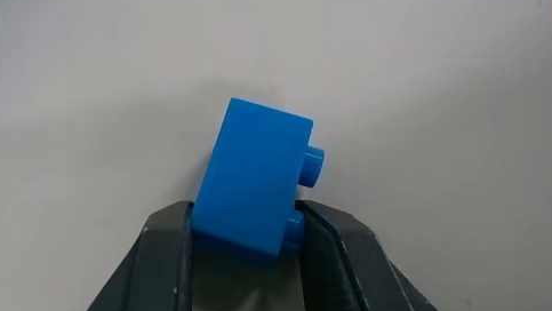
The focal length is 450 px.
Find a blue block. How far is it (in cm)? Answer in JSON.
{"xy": [250, 178], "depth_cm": 9.1}
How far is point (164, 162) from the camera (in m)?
0.115
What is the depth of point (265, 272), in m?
0.101
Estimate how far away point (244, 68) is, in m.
0.125
